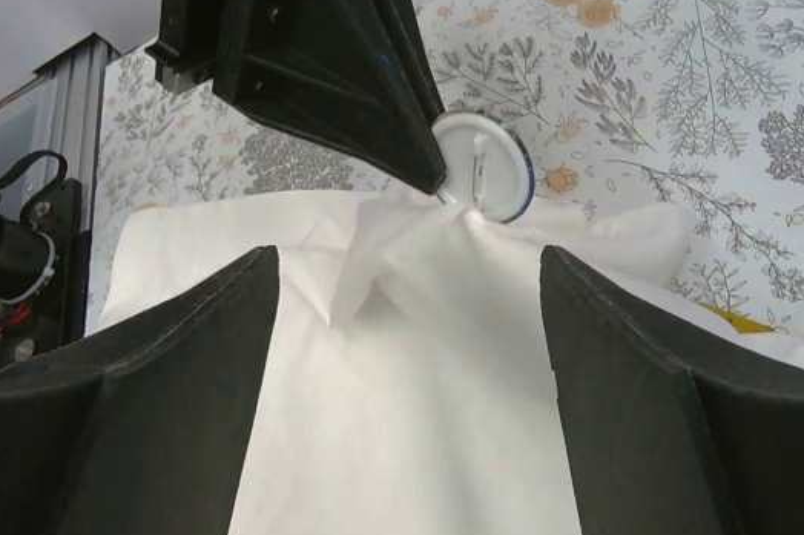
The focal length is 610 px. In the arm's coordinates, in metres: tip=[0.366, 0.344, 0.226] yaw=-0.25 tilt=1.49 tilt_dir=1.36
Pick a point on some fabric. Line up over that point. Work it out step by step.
Fabric: pixel (407, 426)
Where the gripper would land: (560, 437)
Gap right in the picture ≈ -0.085 m
Gap up in the picture ≈ 0.012 m
Picture right, in the arm's axes = (cos(yaw), sin(yaw)) = (cos(-0.25), sin(-0.25)) = (0.969, -0.247)
Picture up, in the arm's axes = (-sin(yaw), cos(yaw)) = (0.247, 0.969)
Move = gap right * picture right + gap up * picture up = -0.085 * (0.969, -0.247) + 0.012 * (0.247, 0.969) = (-0.079, 0.033) m
Target = tip + move = (0.366, 0.344) + (-0.079, 0.033) = (0.287, 0.377) m
Distance to move = sqrt((-0.079)^2 + 0.033^2) = 0.086 m
Lined up before moving (within 0.02 m)? 0.086 >= 0.02, so no
